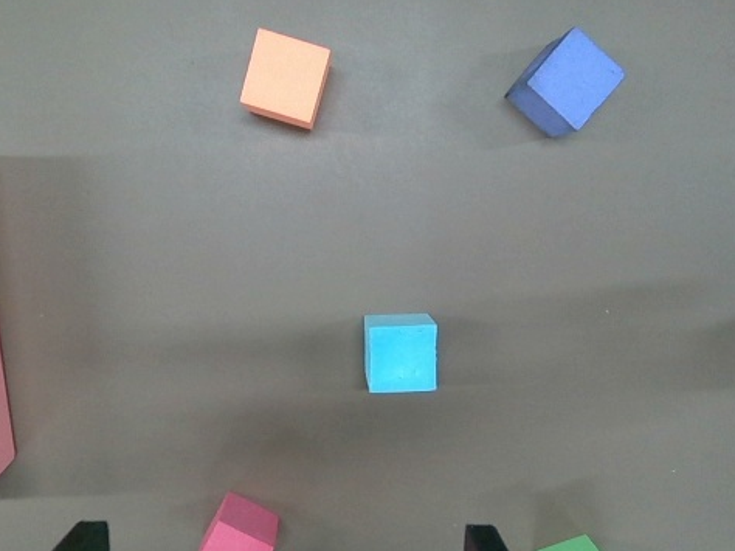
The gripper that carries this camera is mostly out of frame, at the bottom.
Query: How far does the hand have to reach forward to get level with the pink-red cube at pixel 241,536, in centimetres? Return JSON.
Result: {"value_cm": 37.7}
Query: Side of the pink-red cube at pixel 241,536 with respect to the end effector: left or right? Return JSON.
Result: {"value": "left"}
